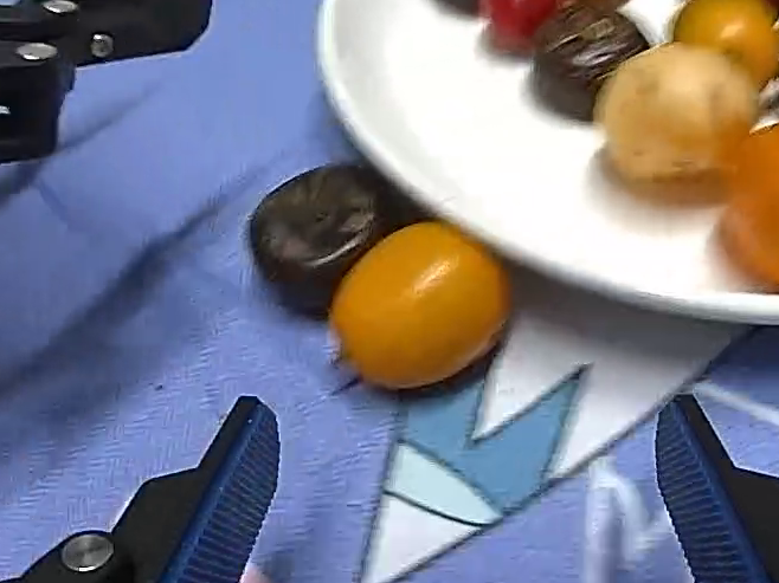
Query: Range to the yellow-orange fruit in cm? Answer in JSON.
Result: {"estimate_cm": 15.2}
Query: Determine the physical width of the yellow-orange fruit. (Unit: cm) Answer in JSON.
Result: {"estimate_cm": 3.9}
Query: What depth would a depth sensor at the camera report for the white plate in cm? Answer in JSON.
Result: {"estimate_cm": 22.1}
